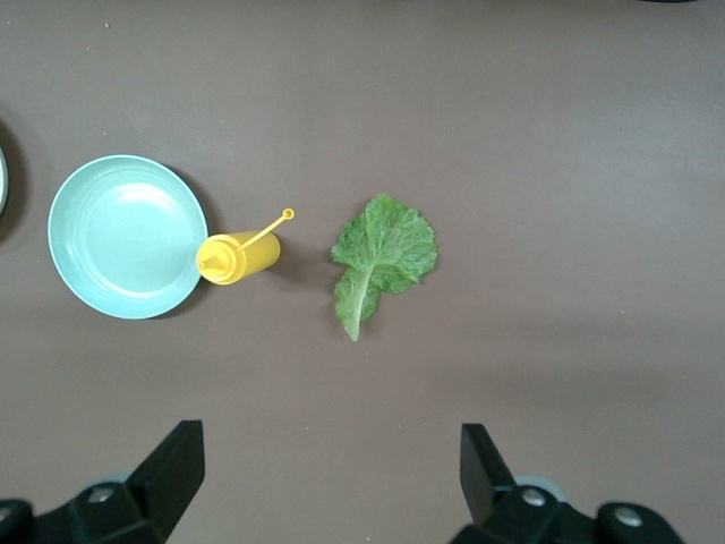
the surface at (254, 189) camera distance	53.9 centimetres.
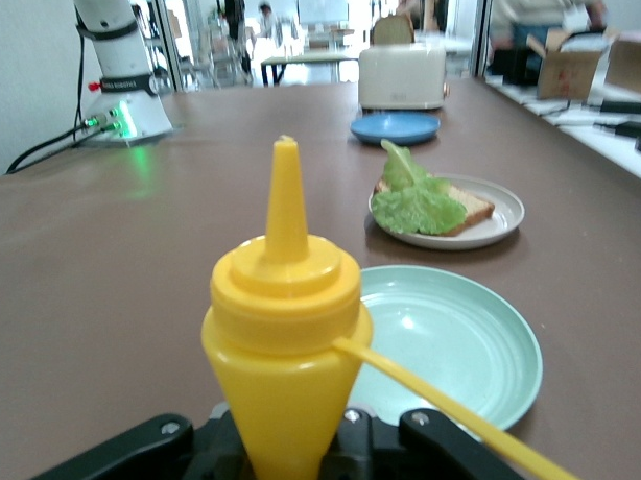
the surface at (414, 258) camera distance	47.0 centimetres.
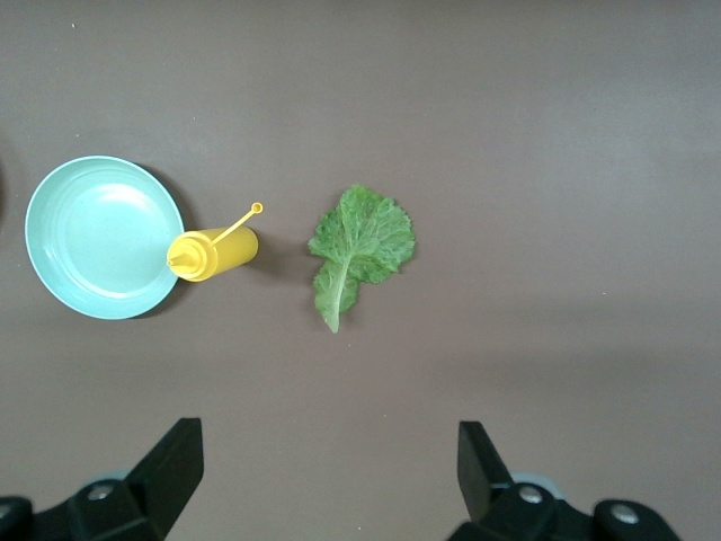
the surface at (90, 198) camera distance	53.6 centimetres.
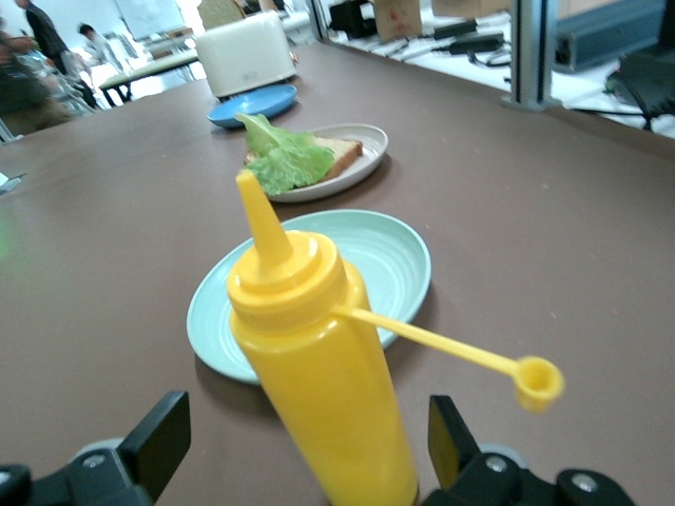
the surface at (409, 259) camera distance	33.5 centimetres.
